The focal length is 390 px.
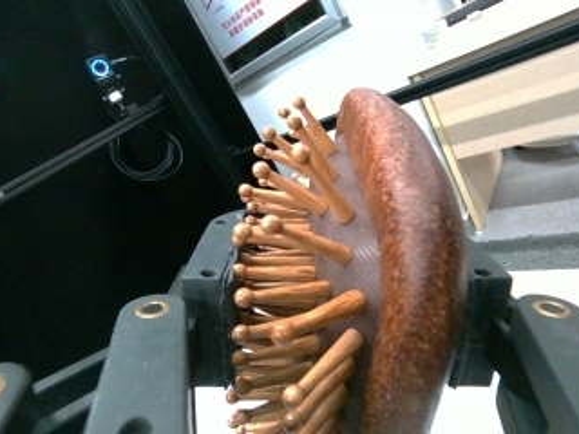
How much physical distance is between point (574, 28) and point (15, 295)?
1595 mm

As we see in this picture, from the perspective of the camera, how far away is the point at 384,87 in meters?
1.366

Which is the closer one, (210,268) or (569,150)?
(210,268)

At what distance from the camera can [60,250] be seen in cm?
128.2

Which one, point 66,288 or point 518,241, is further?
point 518,241

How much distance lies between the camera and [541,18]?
99.6cm

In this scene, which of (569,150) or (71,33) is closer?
(71,33)

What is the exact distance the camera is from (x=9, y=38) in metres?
1.208

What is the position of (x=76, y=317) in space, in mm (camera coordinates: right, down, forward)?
(-704, 333, 1300)

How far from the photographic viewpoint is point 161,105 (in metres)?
1.514

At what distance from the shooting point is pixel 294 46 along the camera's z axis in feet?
4.728

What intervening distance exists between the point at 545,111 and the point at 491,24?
334 mm

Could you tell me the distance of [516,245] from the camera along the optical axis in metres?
1.392

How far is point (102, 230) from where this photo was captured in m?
1.378

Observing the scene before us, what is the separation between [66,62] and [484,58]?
128.1 cm

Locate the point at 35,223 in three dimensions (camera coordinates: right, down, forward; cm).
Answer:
(-80.1, 2.0, 123.7)

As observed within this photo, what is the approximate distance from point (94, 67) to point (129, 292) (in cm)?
80.1

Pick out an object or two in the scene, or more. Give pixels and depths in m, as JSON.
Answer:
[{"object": "white sign", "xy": [266, 24], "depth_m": 1.441}]
